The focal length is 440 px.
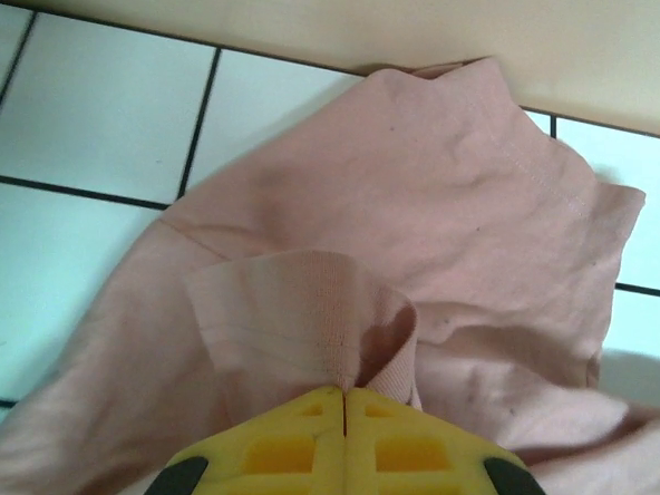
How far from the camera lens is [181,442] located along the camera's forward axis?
0.184 meters

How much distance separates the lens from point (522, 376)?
0.647 feet

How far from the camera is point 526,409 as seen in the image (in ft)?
0.626

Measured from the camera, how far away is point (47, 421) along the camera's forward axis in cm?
17.5

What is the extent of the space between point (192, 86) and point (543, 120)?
201 mm

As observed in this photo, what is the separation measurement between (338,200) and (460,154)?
76 mm

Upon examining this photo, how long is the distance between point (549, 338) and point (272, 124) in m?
0.181

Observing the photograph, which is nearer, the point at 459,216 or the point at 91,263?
the point at 91,263

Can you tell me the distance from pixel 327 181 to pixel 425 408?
11.9cm

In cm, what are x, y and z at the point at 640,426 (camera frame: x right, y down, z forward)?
(14.2, 8.2, 19.8)

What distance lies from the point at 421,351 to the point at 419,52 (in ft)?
0.503

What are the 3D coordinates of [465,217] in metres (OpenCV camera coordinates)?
(0.072, -0.016, 0.233)

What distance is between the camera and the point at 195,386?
191 millimetres

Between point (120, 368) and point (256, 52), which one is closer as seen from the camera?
point (120, 368)

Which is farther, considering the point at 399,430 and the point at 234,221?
the point at 234,221

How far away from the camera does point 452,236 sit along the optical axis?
8.97 inches

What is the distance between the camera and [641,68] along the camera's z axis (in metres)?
0.220

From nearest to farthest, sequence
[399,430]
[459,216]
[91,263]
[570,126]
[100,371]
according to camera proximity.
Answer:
[399,430] < [100,371] < [91,263] < [459,216] < [570,126]

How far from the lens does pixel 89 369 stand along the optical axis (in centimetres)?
18.3

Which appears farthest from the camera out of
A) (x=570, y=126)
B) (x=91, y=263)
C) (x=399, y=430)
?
(x=570, y=126)

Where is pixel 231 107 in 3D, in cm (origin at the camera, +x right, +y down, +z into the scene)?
(-5.3, -7.5, 23.8)

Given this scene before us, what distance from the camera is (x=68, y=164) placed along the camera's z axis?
0.722 feet

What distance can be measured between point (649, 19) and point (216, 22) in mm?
205
